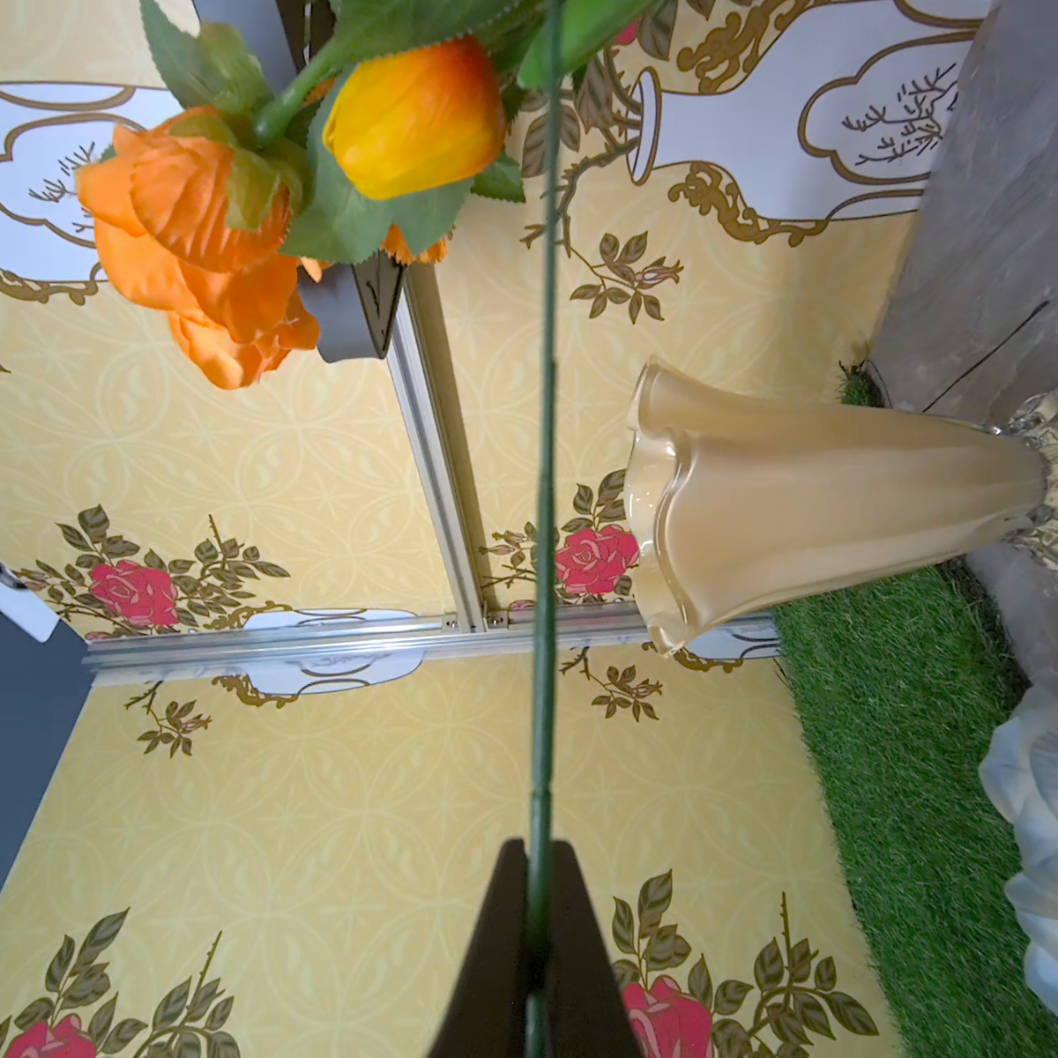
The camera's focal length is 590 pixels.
Query: If I nudge the cream-amber vase at (780, 501) away from the green stem at (274, 115), which way does it travel in the photo, right or left?
Result: right
Query: If the green stem at (274, 115) slid into the cream-amber vase at (780, 501), which way would the cream-amber vase at (780, 501) get knocked from the camera's view, left or right?
Result: right
Query: A graduated filter darkens the photo progressively toward its top edge. Which of the flower at (415, 130) or the cream-amber vase at (780, 501) gets darkened more?
Result: the flower
Query: If objects were handed over in order from the top of the image to the bottom, which of the flower at (415, 130) or the cream-amber vase at (780, 501) would be handed over last?
Result: the cream-amber vase
Query: Suppose a depth-based mist overlay is applied to the picture. Which of the cream-amber vase at (780, 501) or the green stem at (274, 115) would be hidden less by the mist?
Result: the green stem
